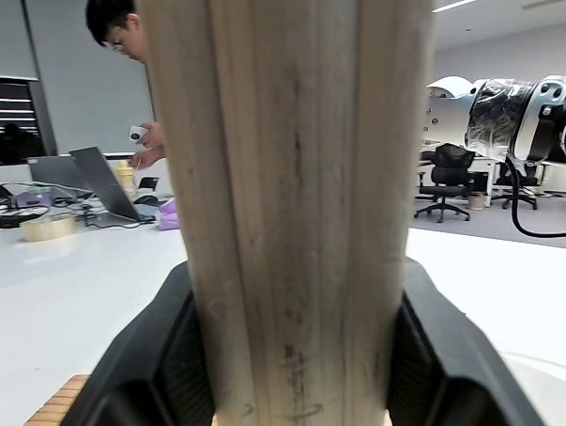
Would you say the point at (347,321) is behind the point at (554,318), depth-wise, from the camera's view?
No
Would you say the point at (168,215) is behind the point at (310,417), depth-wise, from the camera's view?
Yes
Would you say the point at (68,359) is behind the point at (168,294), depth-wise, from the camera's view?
Yes
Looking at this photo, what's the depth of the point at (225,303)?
6 centimetres or so.
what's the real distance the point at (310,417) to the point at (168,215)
Best guess: 72 centimetres.
